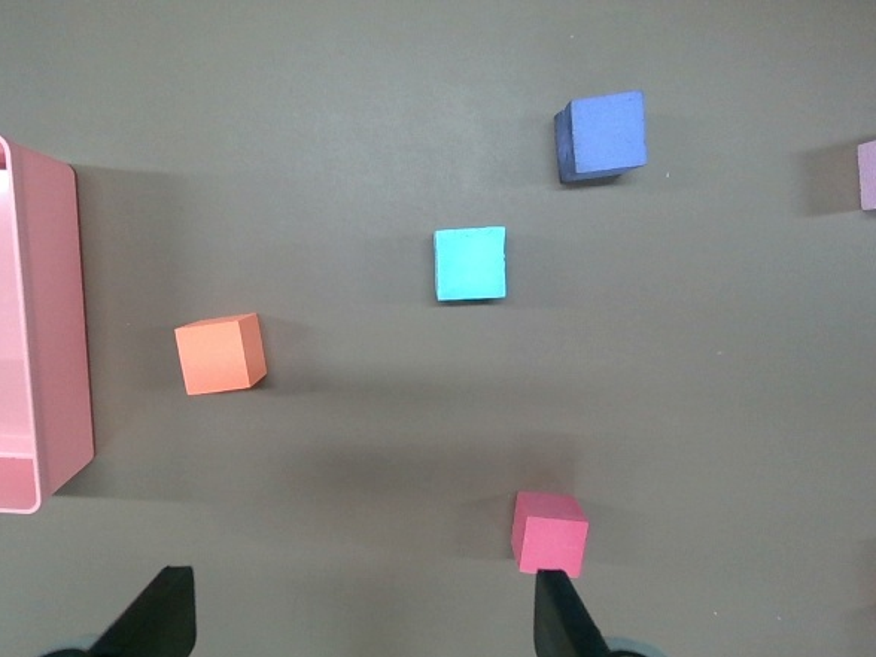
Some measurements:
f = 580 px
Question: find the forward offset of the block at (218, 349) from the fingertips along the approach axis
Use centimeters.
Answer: 35.8

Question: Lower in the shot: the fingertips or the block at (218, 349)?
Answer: the fingertips

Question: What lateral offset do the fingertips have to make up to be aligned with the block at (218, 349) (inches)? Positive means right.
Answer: -6.2

